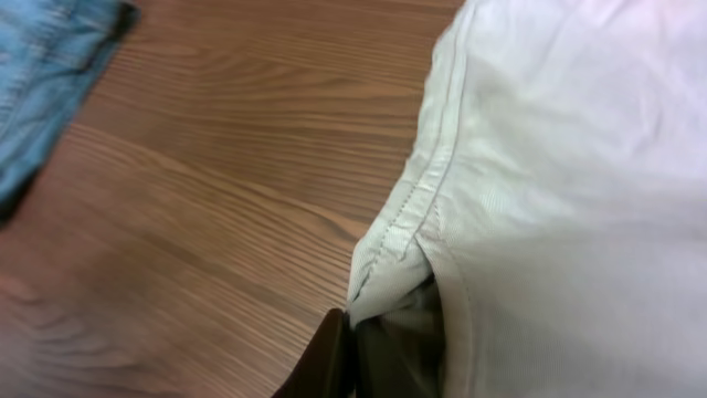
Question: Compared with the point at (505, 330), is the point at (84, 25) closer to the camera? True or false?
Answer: false

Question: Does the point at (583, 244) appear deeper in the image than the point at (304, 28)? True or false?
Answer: false

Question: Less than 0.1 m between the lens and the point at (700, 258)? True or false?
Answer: false

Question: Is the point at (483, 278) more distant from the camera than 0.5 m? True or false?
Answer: false

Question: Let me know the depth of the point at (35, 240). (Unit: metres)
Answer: 0.349 m

